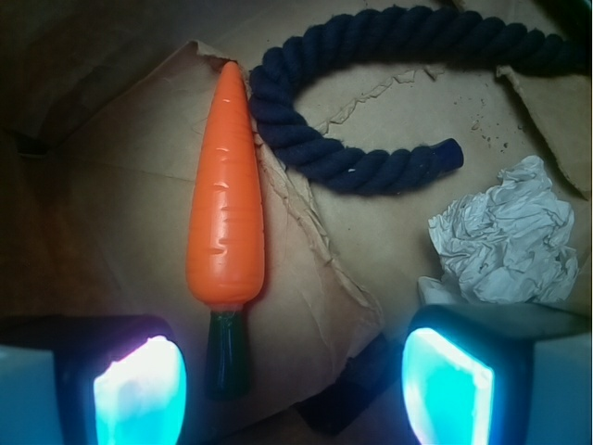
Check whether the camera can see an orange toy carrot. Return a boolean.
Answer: True
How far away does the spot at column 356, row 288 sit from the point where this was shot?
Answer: 5.1 inches
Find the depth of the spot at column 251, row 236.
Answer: 4.8 inches
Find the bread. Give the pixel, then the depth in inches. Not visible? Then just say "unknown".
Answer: unknown
